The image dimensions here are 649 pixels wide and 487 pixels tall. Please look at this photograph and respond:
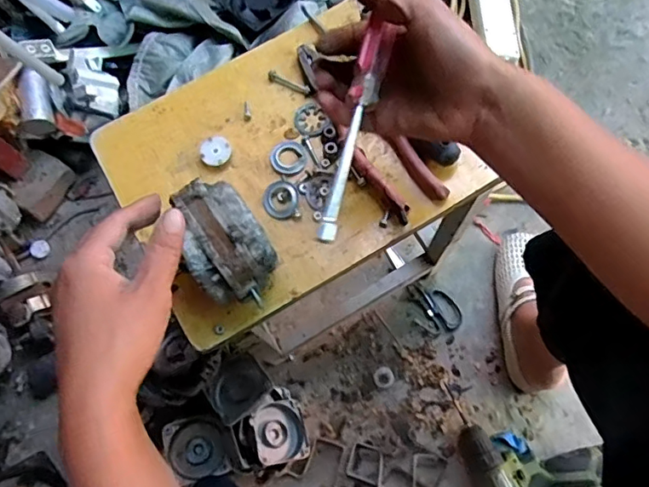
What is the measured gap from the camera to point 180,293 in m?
0.45

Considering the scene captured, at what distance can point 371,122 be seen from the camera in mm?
381

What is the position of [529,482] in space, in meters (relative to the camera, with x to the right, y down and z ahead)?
(0.290, 0.338, 0.750)

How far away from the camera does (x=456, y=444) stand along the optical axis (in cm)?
79.9

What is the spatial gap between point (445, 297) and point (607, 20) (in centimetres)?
65.3

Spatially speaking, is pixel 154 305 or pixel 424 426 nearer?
pixel 154 305

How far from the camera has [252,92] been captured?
49.8cm

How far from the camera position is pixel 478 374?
0.84m

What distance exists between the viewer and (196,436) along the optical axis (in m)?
0.75

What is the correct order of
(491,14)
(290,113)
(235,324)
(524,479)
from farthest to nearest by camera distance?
(491,14), (524,479), (290,113), (235,324)

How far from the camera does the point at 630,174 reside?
322mm

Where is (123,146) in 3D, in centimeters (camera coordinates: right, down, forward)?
(-18.5, -8.9, 48.6)

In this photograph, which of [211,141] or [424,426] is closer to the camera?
[211,141]

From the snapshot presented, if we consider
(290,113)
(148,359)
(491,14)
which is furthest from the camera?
(491,14)

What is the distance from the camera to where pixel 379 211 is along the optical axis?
46.2 centimetres

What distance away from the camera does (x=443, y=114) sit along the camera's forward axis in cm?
34.5

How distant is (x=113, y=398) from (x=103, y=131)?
0.931 ft

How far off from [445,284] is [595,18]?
631mm

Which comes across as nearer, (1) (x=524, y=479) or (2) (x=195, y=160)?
(2) (x=195, y=160)

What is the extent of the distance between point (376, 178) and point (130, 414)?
27.0 centimetres

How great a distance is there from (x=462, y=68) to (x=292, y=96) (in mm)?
213

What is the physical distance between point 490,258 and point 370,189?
1.629 ft

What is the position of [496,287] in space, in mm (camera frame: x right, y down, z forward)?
(284, 72, 873)
